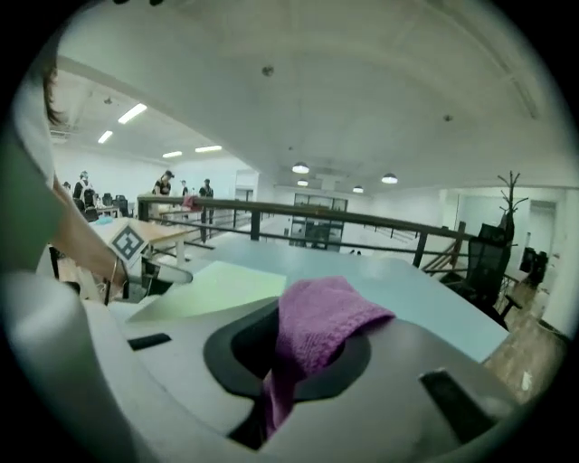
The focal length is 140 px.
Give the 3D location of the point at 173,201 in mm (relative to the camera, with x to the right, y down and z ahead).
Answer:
(-1102, -266, 1073)

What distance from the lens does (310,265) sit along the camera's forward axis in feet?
2.150

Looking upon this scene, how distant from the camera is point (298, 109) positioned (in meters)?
2.596

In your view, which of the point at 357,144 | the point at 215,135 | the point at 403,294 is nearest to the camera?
the point at 403,294

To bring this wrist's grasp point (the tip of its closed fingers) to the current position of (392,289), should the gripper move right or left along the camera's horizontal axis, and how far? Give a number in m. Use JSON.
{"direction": "right", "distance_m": 0.437}

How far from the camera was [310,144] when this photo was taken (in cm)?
400.1

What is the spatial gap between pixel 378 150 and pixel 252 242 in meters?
4.706

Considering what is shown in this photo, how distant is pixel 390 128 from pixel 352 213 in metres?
3.489

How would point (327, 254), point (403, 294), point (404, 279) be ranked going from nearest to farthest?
point (403, 294) < point (404, 279) < point (327, 254)

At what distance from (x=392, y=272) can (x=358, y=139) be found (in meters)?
4.135

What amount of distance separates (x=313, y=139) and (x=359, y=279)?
14.414 feet

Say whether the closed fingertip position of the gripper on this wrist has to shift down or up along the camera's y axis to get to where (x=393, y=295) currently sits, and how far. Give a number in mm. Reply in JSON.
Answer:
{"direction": "down", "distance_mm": 205}

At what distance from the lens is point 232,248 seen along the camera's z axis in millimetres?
768

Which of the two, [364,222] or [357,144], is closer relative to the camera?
[364,222]

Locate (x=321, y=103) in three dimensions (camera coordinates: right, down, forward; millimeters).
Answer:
(729, -2738, 2316)

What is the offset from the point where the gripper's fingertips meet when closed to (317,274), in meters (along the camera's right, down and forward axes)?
(0.136, 0.144, 0.462)

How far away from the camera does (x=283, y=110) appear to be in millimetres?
2672

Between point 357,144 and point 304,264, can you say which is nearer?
point 304,264

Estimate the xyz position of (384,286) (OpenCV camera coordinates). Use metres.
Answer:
(0.413, 0.245, 0.488)

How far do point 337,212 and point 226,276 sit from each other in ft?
2.678

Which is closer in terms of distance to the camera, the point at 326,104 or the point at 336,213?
the point at 336,213

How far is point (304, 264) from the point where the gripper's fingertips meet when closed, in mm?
575

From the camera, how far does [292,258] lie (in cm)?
72.6

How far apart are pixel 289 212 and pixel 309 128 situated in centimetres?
354.0

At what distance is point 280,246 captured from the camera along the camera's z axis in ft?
2.967

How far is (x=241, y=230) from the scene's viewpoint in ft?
3.462

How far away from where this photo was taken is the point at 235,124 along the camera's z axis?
2.430 meters
